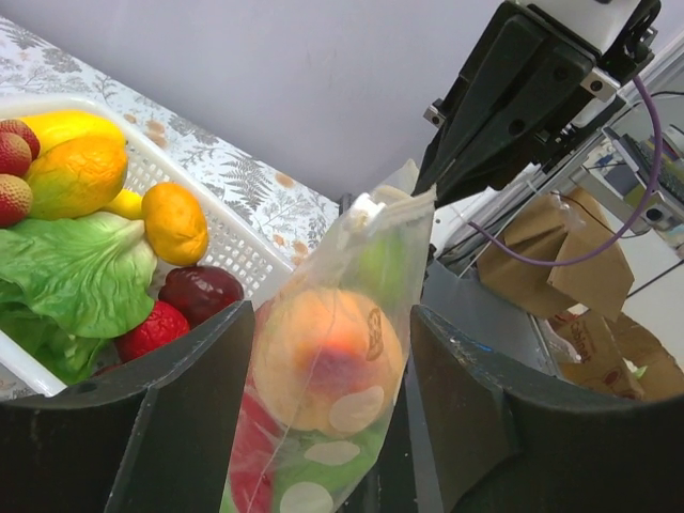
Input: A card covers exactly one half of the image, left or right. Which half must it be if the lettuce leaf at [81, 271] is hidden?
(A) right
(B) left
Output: B
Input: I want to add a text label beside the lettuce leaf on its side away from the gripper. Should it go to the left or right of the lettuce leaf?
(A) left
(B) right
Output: A
